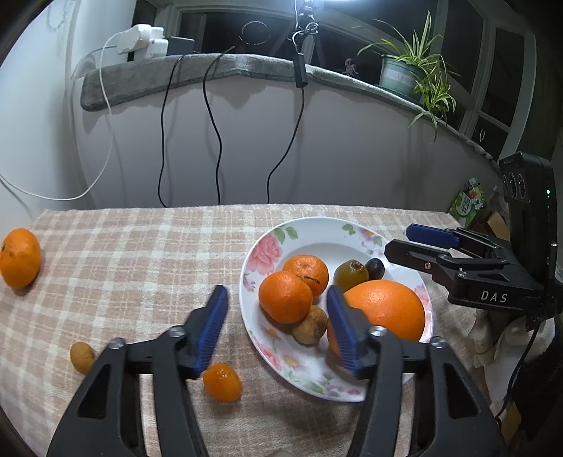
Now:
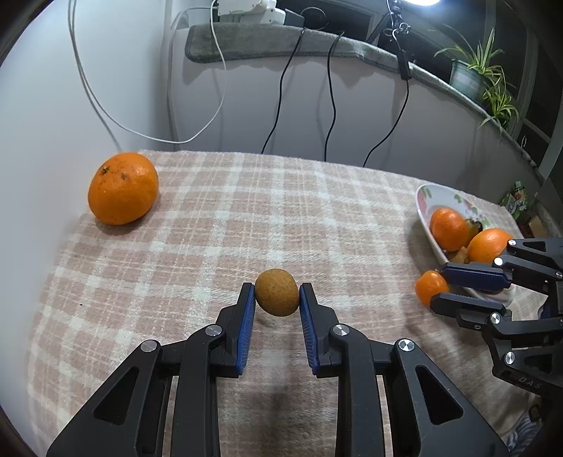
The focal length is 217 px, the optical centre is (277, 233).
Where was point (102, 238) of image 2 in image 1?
[12, 298]
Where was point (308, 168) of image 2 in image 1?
[156, 221]
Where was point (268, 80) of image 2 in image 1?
[152, 118]
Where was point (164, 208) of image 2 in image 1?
[44, 274]
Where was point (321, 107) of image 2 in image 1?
[210, 136]
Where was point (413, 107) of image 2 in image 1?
[321, 116]
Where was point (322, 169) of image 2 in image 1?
[172, 218]
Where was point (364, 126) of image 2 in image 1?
[262, 148]
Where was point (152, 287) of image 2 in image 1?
[32, 340]
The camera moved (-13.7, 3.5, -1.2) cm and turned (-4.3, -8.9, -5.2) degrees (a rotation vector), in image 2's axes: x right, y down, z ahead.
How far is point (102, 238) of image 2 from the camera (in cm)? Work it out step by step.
In image 1: (12, 298)
Lens distortion: too large to triangulate
Estimated depth ≈ 14.9 cm
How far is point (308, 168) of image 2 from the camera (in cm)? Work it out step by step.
In image 1: (156, 221)
Lens distortion: too large to triangulate
Estimated depth ≈ 24.8 cm
